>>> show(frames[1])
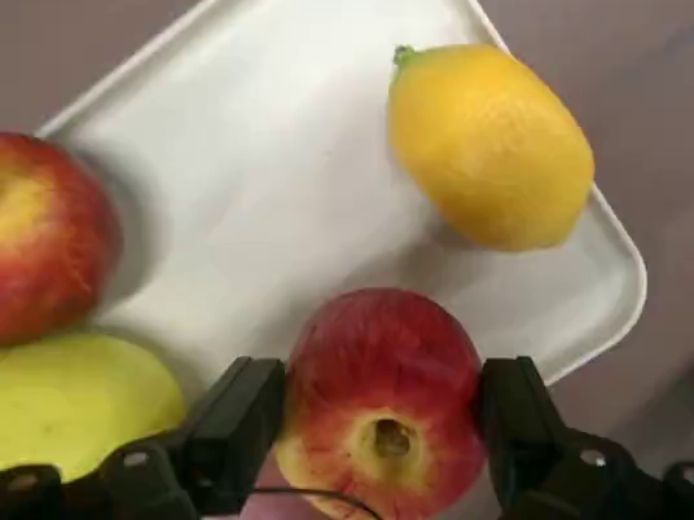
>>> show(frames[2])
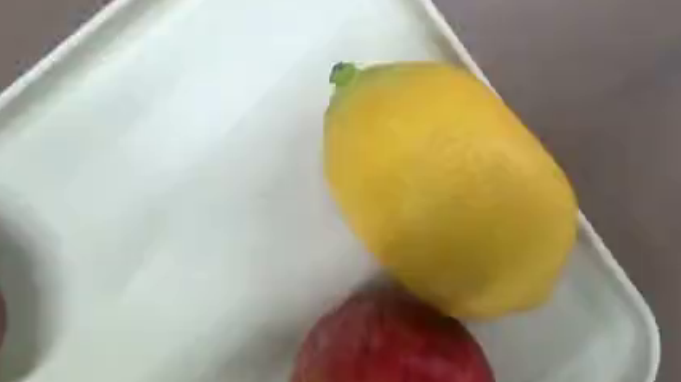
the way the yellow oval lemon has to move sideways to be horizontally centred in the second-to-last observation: left.
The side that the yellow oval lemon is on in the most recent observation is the right.
